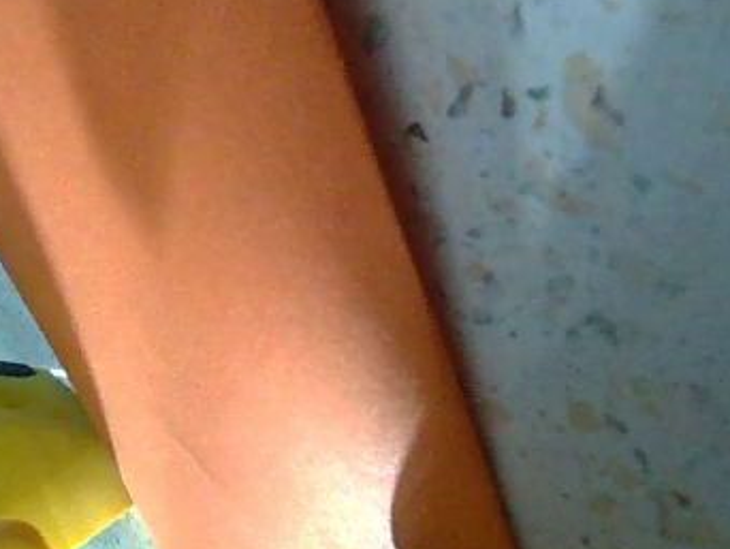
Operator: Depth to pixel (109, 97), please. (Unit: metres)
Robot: 0.093 metres from the camera.
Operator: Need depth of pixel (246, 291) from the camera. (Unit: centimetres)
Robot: Close to 8.9 centimetres.
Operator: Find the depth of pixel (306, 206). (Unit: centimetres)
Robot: Depth: 7.6 centimetres.
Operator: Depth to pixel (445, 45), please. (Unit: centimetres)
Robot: 6.0 centimetres.
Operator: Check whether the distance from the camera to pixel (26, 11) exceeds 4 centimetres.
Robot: Yes
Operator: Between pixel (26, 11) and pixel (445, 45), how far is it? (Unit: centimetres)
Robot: My estimate is 6.2 centimetres.
